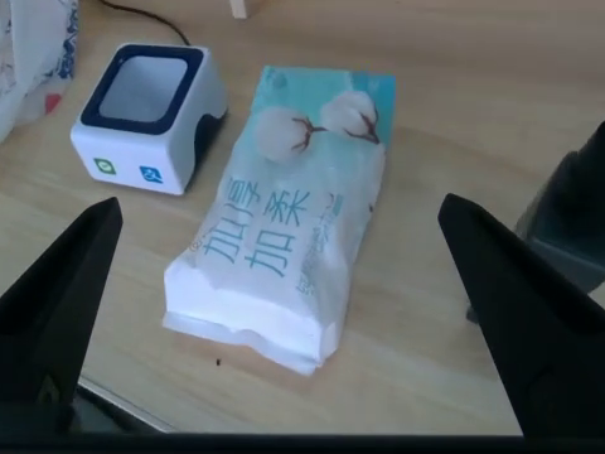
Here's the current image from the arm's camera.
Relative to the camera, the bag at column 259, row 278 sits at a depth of 24 cm.
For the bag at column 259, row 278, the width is 10 cm.
